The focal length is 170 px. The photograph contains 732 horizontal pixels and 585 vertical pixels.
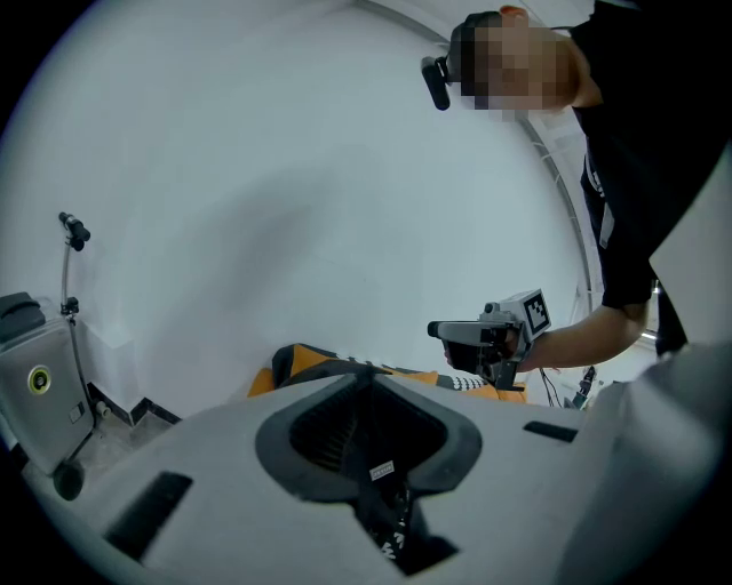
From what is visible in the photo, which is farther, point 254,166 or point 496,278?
point 496,278

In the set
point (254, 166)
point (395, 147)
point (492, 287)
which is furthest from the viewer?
point (492, 287)

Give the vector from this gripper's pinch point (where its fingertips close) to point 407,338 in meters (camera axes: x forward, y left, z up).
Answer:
(0.584, -0.164, -0.148)

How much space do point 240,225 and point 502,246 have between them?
48.49 inches

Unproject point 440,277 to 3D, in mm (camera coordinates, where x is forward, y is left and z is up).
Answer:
(701, -318, 59)

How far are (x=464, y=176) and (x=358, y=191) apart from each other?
0.558 m

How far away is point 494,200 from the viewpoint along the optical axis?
757 millimetres

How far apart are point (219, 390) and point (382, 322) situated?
2.204ft

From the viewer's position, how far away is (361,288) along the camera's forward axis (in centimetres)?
59.2

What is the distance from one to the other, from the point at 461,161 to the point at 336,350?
3.317 feet

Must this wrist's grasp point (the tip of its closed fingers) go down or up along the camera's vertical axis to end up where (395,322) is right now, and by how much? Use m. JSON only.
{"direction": "down", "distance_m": 0.072}

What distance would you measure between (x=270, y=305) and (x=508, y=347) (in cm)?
59.8

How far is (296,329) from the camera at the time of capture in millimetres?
537

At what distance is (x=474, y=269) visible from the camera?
30.20 inches

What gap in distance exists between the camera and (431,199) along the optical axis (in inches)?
24.83

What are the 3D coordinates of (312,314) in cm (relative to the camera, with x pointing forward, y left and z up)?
(54.9, 17.7, -7.9)

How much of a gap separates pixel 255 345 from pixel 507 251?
1.323 m

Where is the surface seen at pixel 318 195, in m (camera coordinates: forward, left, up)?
(0.495, 0.152, 0.302)

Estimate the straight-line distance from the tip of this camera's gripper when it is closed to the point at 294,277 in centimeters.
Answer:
47.6

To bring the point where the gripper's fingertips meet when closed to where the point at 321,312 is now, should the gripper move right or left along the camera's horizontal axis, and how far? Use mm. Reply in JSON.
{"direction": "left", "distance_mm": 156}

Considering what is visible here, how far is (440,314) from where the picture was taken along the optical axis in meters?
0.729

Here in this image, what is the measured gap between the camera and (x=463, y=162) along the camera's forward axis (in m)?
0.656

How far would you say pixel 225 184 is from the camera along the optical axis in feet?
1.272

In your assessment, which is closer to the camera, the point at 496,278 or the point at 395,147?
the point at 395,147

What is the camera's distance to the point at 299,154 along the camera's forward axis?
447 millimetres

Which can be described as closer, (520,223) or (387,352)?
(387,352)

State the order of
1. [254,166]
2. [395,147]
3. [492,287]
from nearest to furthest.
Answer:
[254,166] < [395,147] < [492,287]
